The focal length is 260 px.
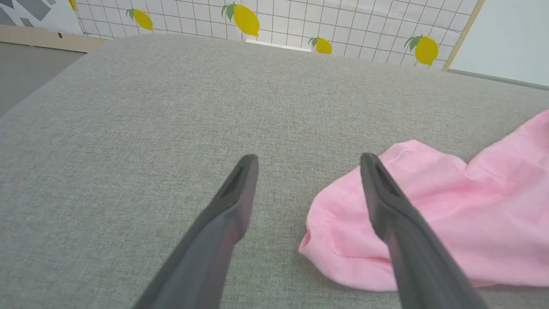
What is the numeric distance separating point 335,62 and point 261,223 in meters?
0.25

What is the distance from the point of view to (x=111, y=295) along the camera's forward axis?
0.14 meters

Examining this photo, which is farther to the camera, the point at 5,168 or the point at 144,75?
the point at 144,75

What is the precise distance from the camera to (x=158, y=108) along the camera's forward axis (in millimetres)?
254

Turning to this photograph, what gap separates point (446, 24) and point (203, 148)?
808 millimetres

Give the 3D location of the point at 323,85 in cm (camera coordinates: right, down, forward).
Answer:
(5.5, -7.9, 29.4)

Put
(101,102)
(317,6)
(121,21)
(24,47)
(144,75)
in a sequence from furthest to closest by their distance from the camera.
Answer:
(24,47) > (121,21) > (317,6) > (144,75) > (101,102)

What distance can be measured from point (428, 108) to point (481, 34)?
34.56 inches

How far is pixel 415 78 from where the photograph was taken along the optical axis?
32.5 cm

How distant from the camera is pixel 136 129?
232mm

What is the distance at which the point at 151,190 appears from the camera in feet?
0.62

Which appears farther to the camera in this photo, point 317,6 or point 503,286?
point 317,6

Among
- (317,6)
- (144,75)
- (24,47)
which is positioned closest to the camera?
(144,75)

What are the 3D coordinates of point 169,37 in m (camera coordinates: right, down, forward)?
(-0.146, -0.164, 0.374)

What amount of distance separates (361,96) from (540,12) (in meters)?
1.01

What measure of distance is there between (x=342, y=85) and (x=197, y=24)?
679 millimetres

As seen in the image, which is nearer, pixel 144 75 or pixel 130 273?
pixel 130 273

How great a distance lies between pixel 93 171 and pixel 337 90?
0.23m

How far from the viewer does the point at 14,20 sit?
0.88 m

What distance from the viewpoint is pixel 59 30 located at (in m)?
0.89

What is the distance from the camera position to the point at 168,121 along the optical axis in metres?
0.24

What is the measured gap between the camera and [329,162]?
0.21 metres

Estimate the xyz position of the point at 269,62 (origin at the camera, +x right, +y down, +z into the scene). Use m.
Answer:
(-0.007, -0.114, 0.324)
